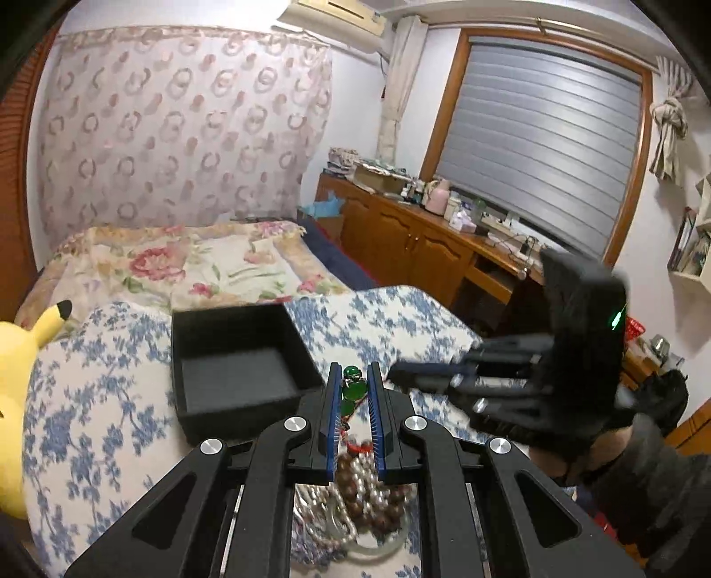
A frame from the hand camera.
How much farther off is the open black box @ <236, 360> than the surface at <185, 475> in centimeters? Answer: Approx. 23.8 centimetres
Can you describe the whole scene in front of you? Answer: You are in a bedroom, facing a bed with floral bedding, with an open black box and a pile of beaded jewellery on a blue and white patterned cloth. A long cabinet covered with assorted items runs beneath a window with closed blinds. On the right, a person's hand holds another black gripper device, and part of a yellow plush toy shows on the left.
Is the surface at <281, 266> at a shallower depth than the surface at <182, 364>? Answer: No
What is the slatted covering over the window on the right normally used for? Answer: Blocking light and giving privacy.
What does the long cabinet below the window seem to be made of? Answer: Brown wood.
